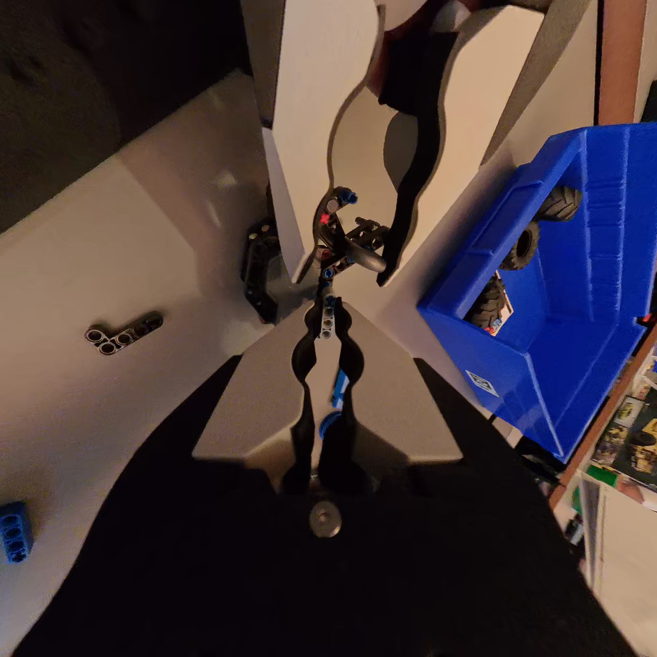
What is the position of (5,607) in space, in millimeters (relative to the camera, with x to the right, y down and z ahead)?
(-176, 152, 150)

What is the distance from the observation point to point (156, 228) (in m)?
0.138

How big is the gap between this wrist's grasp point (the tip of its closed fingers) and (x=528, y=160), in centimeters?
29.8

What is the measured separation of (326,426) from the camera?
0.776ft

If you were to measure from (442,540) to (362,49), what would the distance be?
116 mm

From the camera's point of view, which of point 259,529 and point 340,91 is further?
point 340,91

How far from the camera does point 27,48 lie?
90 mm

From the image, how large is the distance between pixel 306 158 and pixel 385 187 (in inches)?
5.25

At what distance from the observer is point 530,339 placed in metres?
0.420

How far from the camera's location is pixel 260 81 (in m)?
0.075

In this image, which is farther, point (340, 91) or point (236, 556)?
point (340, 91)

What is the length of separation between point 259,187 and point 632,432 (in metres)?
1.990

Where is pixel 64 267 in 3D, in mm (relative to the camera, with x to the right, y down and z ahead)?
(-119, -27, 124)

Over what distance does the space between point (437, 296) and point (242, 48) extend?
0.638 ft

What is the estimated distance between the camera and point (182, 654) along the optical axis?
3.6 centimetres

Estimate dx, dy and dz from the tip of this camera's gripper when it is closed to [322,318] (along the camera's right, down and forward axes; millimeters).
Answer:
(-3, 10, -10)

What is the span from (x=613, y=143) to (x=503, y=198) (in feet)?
0.275

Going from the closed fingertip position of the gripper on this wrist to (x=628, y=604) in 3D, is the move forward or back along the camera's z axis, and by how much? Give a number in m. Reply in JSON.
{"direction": "forward", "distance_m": 0.052}

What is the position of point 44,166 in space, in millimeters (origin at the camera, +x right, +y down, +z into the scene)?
(-107, -61, 104)

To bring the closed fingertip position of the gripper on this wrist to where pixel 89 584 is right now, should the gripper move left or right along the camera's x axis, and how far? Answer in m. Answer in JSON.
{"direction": "left", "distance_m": 0.039}

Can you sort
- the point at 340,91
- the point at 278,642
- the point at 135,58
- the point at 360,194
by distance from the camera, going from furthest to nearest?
the point at 360,194, the point at 135,58, the point at 340,91, the point at 278,642

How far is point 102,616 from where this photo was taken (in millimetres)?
39

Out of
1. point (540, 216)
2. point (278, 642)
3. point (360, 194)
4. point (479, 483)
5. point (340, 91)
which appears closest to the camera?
point (278, 642)

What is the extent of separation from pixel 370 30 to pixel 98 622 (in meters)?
0.132

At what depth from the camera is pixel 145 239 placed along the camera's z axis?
137 mm

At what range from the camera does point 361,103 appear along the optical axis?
0.576 feet

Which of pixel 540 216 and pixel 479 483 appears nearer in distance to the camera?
pixel 479 483
